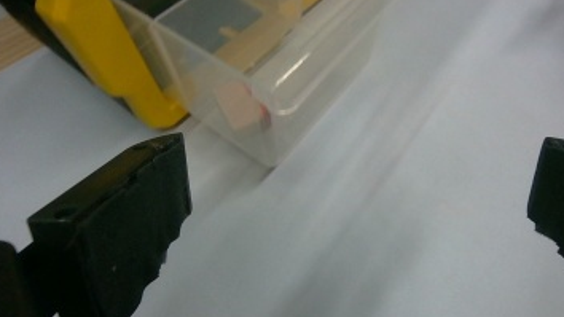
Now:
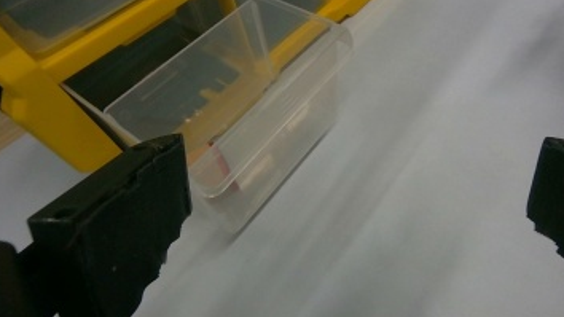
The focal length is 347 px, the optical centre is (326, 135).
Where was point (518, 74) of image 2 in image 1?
[531, 36]
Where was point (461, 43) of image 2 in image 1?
[477, 4]
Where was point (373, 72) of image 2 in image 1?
[394, 25]
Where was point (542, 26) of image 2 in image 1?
out of view
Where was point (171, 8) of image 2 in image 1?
out of view
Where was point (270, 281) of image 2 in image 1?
[305, 216]
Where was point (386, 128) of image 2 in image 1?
[410, 78]
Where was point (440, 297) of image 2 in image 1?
[469, 232]
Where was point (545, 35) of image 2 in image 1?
[554, 3]
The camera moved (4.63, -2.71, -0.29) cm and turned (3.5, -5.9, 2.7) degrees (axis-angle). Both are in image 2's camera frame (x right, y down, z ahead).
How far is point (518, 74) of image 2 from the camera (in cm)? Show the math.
Same point in image 1: (531, 36)
Lens distortion: small
Without the rotation = (531, 36) rotated by (-3.5, 5.9, -2.7) degrees = (574, 42)
Disparity in x = 574 - 518 = 56 px
Pixels from centre = 574 - 326 = 248 px
Depth = (focal length * move right - pixels from centre * move ahead) / disparity = (347 * 4.63 - 248 * (-0.29)) / 56 = (1606.61 - (-71.92)) / 56 = 1678.53 / 56 = 30.0 cm
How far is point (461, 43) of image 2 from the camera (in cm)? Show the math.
Same point in image 1: (477, 4)
Lens distortion: small
Without the rotation = (477, 4) rotated by (-3.5, 5.9, -2.7) degrees = (511, 14)
Disparity in x = 511 - 461 = 50 px
Pixels from centre = 511 - 326 = 185 px
Depth = (focal length * move right - pixels from centre * move ahead) / disparity = (347 * 4.63 - 185 * (-0.29)) / 50 = (1606.61 - (-53.65)) / 50 = 1660.26 / 50 = 33.2 cm
